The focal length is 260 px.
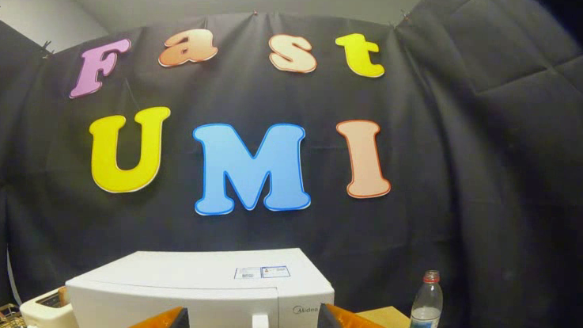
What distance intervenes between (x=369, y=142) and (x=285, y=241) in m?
0.434

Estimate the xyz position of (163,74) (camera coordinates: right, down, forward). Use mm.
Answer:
(-434, -391, 799)

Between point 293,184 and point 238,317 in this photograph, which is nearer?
point 238,317

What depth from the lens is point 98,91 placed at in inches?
29.20

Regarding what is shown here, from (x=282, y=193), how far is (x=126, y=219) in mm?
473

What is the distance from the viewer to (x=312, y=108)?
0.821 metres

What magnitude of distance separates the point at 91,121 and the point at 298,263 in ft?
2.795

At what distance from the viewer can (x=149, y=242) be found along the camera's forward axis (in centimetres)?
62.5

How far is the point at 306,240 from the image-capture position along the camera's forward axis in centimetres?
68.9

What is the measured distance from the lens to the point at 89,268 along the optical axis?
56.6cm

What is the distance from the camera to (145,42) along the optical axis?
2.785ft

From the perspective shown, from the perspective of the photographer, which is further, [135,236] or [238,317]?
[135,236]

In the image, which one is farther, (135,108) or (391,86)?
(391,86)

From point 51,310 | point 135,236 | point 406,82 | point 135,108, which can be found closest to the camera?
point 51,310

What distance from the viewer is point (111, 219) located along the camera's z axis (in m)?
0.623

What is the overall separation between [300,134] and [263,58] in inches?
14.61

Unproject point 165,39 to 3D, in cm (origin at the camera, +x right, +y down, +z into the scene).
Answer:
(-47.8, -62.2, 86.6)

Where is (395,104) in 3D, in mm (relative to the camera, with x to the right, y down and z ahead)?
(370, -252, 857)

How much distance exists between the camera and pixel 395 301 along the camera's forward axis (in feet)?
2.147

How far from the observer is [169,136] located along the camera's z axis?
724 mm

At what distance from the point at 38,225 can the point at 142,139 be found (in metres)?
0.540

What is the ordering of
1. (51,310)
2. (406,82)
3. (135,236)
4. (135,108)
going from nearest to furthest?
1. (51,310)
2. (135,236)
3. (135,108)
4. (406,82)

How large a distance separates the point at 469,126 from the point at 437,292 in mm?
616
